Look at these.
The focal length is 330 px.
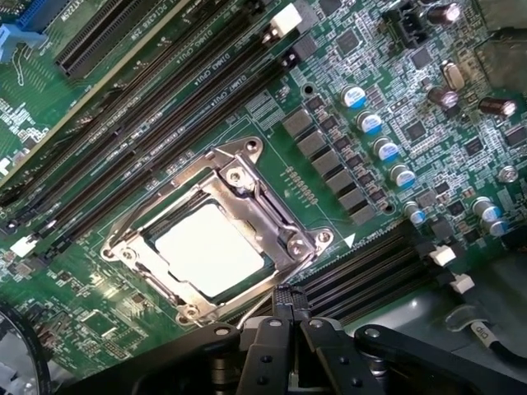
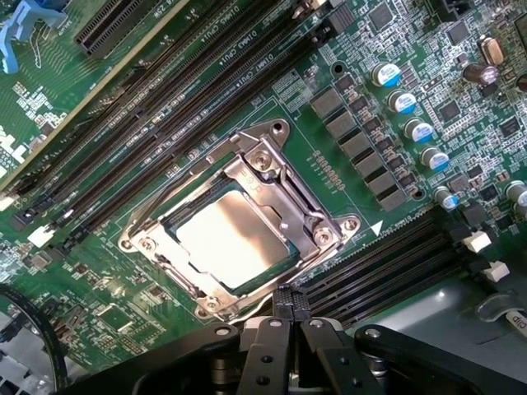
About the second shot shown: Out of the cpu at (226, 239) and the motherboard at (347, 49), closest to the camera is the motherboard.
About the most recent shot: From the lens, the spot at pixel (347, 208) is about fifteen centimetres away.
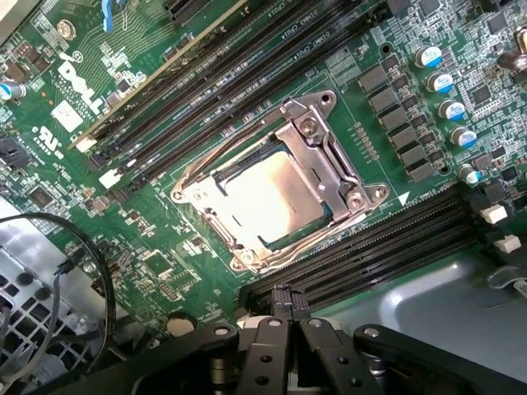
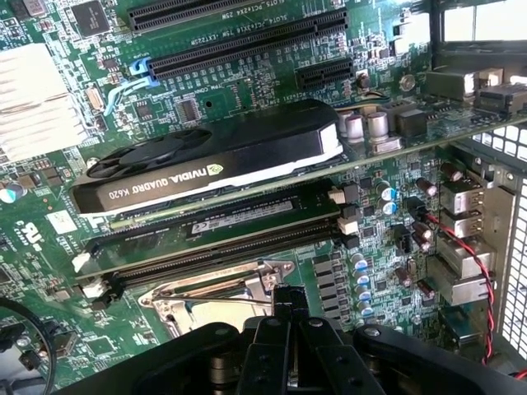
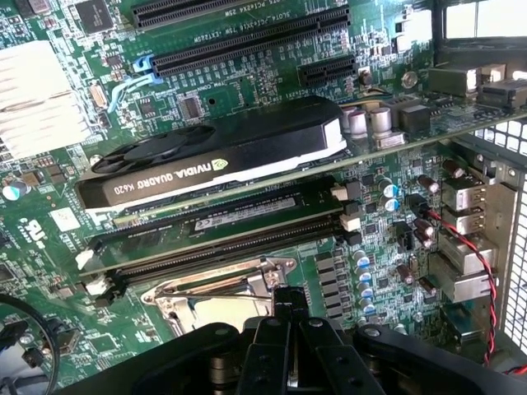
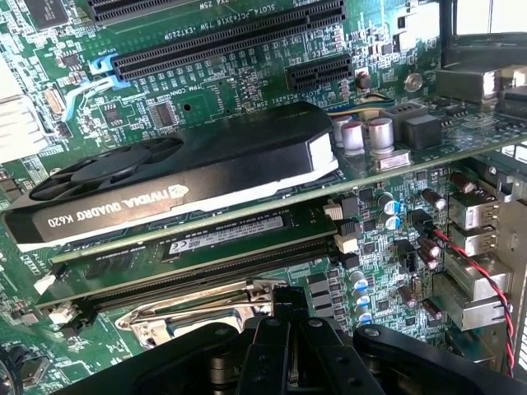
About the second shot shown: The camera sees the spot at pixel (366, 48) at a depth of twelve centimetres.
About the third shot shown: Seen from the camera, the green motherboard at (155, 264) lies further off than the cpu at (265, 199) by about four centimetres.
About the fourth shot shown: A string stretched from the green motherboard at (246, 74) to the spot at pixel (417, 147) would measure nine centimetres.
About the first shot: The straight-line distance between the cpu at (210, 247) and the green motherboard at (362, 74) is ten centimetres.
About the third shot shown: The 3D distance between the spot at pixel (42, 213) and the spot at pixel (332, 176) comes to sixteen centimetres.
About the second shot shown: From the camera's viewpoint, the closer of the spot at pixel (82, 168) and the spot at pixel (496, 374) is the spot at pixel (496, 374).
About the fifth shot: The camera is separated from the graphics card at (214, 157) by ten centimetres.
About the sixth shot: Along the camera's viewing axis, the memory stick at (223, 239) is fourteen centimetres out.
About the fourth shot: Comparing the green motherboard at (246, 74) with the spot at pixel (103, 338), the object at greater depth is the spot at pixel (103, 338).
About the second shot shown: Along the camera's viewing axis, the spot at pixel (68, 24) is twelve centimetres out.
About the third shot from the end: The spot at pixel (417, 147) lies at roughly ten centimetres from the camera.
